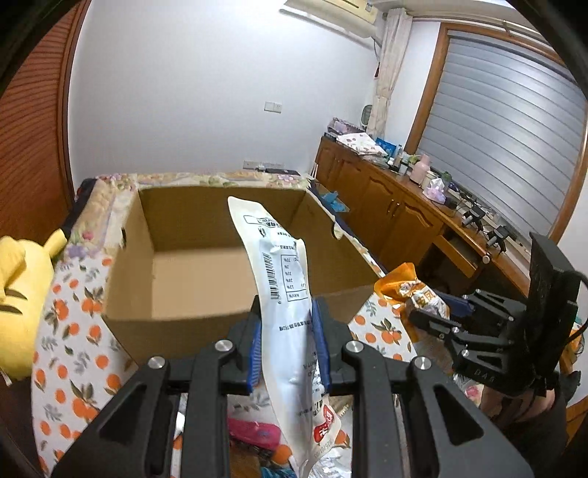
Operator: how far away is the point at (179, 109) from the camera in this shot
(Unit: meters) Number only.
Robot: 1.477
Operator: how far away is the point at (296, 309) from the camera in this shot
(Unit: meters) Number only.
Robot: 0.112
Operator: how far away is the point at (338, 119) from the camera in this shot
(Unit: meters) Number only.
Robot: 2.009
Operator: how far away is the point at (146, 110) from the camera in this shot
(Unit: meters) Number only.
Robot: 1.343
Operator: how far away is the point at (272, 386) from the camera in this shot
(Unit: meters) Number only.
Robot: 0.091
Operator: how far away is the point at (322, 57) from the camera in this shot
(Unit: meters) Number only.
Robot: 1.579
